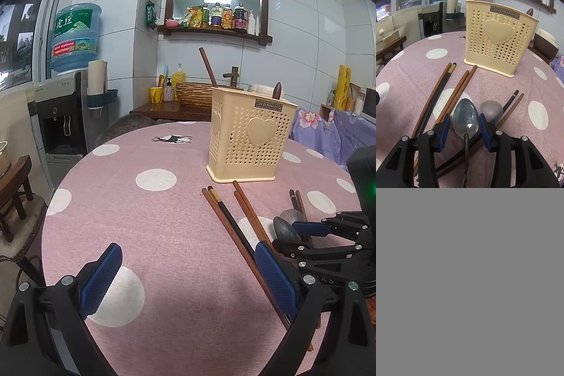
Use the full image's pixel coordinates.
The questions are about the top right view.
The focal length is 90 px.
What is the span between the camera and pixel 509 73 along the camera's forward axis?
7.73 inches

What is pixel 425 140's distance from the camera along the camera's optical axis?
6.2 centimetres

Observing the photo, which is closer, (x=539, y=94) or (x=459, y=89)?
(x=459, y=89)

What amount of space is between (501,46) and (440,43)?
239 millimetres

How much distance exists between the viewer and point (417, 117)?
0.392 feet

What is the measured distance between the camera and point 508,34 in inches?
4.96

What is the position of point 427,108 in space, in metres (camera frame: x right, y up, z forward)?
(-0.066, -0.023, 0.128)

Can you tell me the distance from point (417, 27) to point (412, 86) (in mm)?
989

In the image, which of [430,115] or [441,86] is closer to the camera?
[430,115]

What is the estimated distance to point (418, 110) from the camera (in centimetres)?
12.6

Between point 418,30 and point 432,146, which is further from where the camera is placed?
point 418,30

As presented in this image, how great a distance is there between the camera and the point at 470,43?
169 millimetres

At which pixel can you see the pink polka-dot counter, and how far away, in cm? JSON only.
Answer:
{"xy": [409, 69], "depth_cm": 18.6}

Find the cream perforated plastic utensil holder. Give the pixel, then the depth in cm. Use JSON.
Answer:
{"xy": [499, 37], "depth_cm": 13.8}

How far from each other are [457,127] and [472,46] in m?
0.163

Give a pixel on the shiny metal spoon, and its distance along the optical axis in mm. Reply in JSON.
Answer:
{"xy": [465, 116], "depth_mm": 110}

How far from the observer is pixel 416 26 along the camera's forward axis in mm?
629

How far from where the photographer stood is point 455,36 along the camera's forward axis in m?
0.362

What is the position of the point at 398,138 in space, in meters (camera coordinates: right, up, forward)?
(-0.109, -0.070, 0.091)

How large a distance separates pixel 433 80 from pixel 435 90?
0.033 m
